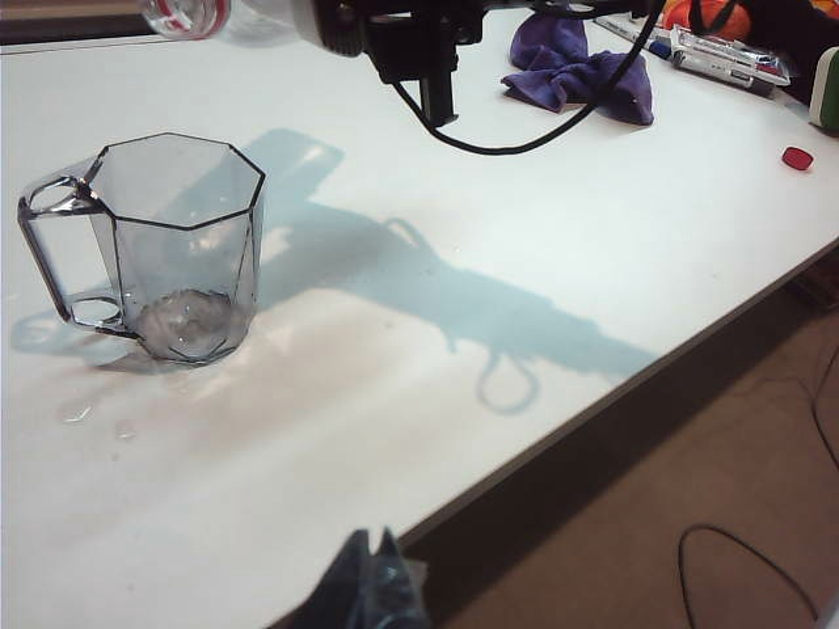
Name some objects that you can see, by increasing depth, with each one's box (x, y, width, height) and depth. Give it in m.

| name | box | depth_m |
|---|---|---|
| clear glass mug | [18, 132, 247, 232] | 0.332 |
| red bottle cap | [781, 147, 33, 23] | 0.699 |
| purple cloth | [502, 13, 152, 111] | 0.721 |

